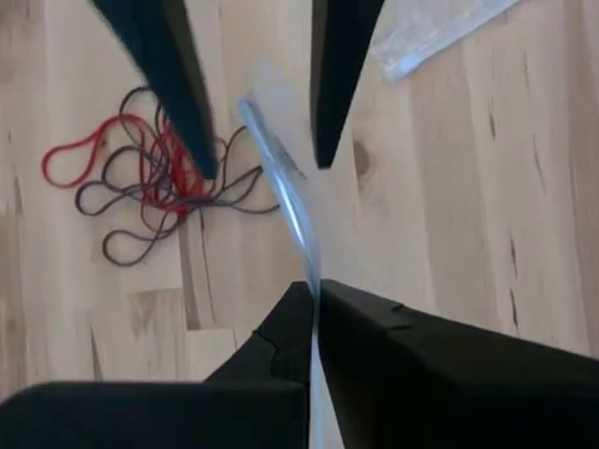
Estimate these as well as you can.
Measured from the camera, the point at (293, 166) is 11 in away.
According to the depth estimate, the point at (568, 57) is 12 in from the camera.
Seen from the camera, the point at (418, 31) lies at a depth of 12 in.
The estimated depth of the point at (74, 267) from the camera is 11 in.
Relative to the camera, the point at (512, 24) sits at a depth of 12 in.
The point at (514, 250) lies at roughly 11 in from the camera.
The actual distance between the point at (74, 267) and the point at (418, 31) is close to 12 in.
